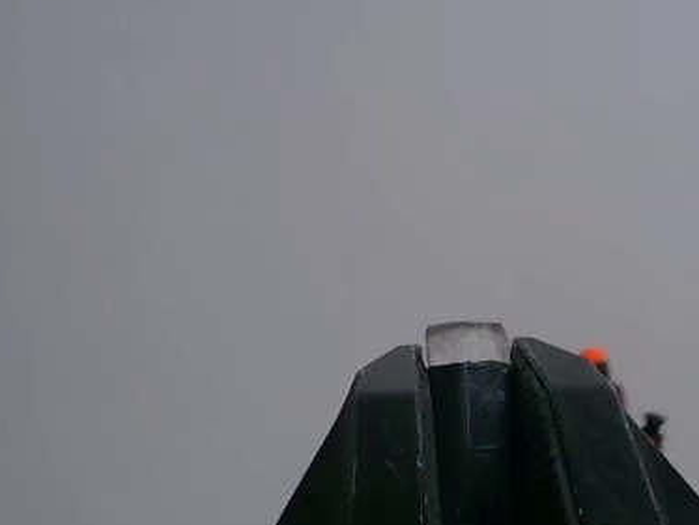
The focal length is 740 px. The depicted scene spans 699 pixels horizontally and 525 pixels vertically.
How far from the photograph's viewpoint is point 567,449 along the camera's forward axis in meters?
0.068

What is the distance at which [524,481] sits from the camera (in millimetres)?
79

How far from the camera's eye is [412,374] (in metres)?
0.083

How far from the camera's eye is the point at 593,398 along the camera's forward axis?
74 mm

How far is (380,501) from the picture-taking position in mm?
64

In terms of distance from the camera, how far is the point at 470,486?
8.1 centimetres

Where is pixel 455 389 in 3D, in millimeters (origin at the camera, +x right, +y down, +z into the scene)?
(12, 15, 85)

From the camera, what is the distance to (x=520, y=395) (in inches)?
3.27

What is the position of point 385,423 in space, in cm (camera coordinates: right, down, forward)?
(0.4, 1.6, 7.3)

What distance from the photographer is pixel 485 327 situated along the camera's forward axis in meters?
0.095

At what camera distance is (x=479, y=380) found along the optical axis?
0.086 metres

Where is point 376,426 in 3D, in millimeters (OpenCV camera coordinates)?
(3, 16, 73)

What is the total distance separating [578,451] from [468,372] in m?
0.021
